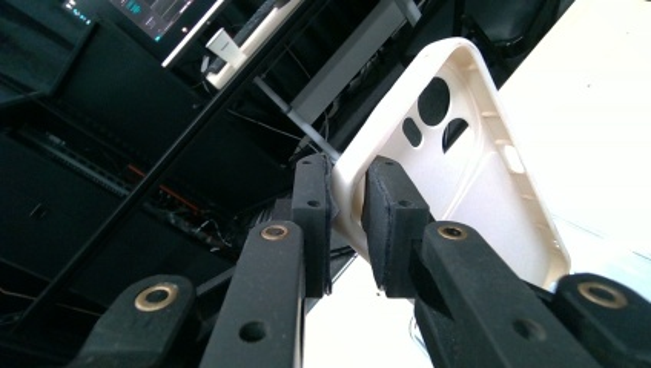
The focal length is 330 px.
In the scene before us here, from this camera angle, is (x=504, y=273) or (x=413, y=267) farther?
(x=413, y=267)

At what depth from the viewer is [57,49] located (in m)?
1.456

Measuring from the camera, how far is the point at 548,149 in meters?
0.271

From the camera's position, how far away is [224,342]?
4.9 centimetres

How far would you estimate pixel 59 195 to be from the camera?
101.7cm

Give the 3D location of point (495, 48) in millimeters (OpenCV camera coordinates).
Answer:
(388, -311, 755)

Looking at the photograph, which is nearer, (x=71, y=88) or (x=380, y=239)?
(x=380, y=239)

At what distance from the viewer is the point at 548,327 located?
5.0 centimetres

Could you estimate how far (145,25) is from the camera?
3.914ft

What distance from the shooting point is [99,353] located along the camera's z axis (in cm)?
4.9

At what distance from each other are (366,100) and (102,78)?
123.3 cm

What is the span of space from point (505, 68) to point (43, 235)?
1352 mm

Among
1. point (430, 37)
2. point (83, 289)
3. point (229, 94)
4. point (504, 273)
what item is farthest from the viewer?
point (83, 289)

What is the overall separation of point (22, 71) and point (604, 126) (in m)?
1.922

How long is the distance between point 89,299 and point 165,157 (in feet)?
2.136

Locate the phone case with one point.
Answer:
(452,161)

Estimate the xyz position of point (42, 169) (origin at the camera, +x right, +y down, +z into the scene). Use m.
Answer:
(-0.851, -0.045, 0.994)

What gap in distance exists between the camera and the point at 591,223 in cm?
22.0
